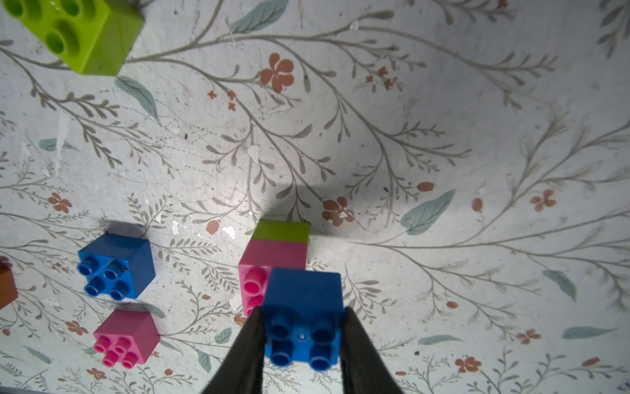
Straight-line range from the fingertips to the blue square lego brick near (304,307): 1.5 cm.
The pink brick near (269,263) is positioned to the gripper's left.
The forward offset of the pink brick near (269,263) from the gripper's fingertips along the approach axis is 2.0 cm.
